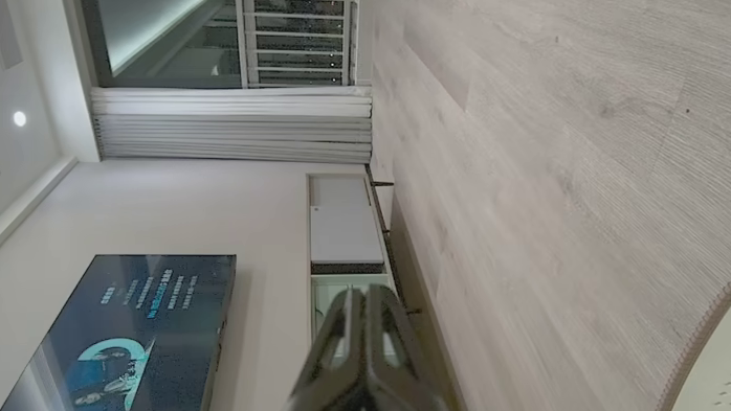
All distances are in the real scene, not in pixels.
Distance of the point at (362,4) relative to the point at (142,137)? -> 1.99 metres
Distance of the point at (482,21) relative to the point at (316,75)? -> 2.99 metres
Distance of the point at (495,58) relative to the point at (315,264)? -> 1.14 metres
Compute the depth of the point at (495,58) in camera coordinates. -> 1.41 metres
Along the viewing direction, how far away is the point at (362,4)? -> 4.03 metres
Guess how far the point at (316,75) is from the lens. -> 4.36 metres
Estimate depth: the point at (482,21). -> 1.51 metres
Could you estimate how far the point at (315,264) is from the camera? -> 2.17 metres
